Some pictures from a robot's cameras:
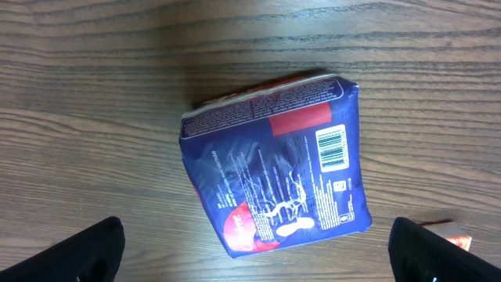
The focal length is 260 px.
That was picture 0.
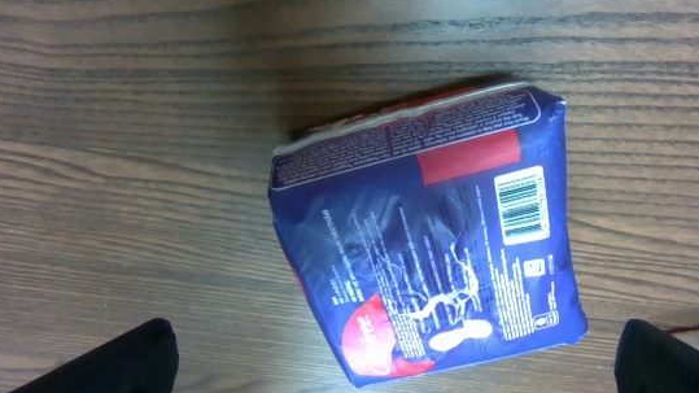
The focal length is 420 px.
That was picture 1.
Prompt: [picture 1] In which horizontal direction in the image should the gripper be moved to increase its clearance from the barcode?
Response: left

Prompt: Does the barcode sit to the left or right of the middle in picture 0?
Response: right

